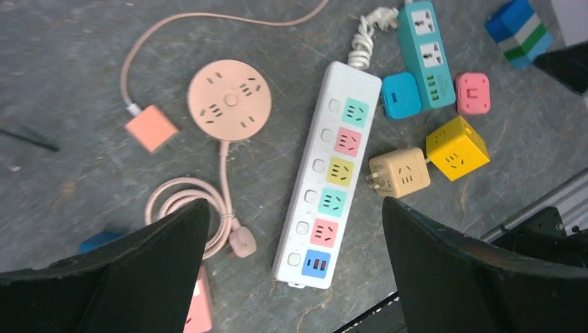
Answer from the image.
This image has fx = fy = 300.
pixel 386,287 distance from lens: 45.4 centimeters.
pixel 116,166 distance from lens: 36.3 centimeters.
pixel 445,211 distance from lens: 48.3 centimeters.
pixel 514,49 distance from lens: 49.8 centimeters.
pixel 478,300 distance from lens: 6.9 centimeters.
